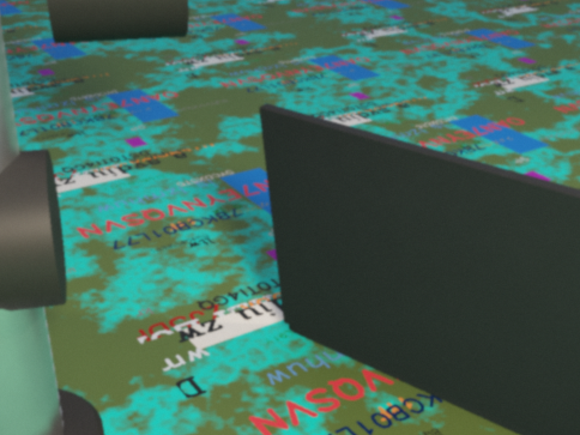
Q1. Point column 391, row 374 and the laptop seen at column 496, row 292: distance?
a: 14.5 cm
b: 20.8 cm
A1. a

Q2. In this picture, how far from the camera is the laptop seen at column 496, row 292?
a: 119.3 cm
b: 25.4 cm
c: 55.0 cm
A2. c

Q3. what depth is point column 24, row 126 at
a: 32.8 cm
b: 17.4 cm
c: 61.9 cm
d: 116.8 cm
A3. d

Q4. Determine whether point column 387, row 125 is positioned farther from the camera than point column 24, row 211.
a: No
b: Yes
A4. b

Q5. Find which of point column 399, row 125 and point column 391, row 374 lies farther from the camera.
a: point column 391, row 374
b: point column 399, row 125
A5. b

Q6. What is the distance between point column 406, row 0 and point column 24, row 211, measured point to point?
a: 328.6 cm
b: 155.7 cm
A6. b

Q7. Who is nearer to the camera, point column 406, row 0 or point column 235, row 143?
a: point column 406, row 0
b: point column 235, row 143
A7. b

